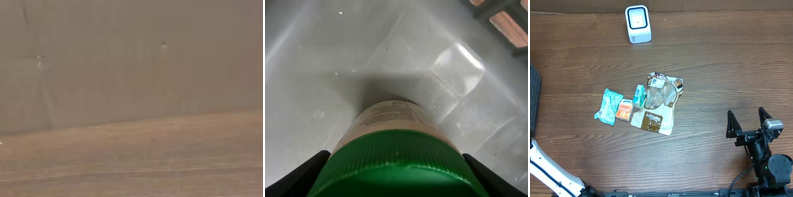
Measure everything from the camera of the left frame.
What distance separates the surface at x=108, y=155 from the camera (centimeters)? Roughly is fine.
53 centimeters.

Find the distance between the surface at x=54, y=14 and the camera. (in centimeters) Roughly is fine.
58 centimeters.

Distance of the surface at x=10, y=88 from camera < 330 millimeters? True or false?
False.

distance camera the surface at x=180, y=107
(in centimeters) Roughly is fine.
62 centimeters.

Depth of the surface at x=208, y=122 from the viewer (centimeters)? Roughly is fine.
60 centimeters.

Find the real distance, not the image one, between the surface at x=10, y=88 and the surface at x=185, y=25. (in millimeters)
287 millimeters.

